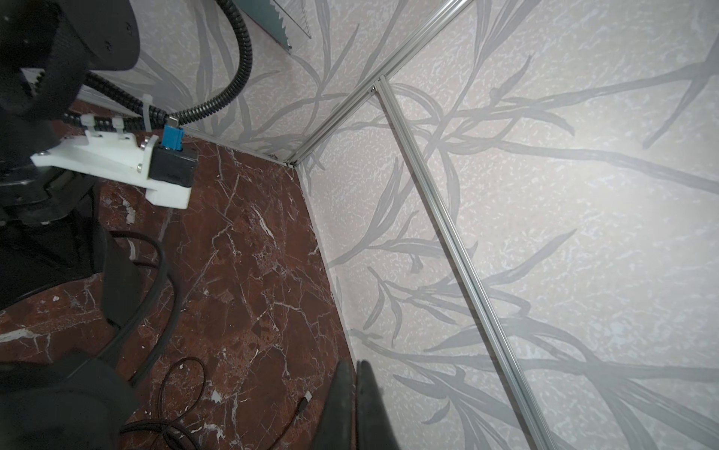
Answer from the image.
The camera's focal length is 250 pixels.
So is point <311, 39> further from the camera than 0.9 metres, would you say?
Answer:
no
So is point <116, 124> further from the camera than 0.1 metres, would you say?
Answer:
yes
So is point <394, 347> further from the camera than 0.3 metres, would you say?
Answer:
yes
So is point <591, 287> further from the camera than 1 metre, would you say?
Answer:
no
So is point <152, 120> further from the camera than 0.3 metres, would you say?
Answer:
no
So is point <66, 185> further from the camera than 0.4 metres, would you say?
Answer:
no
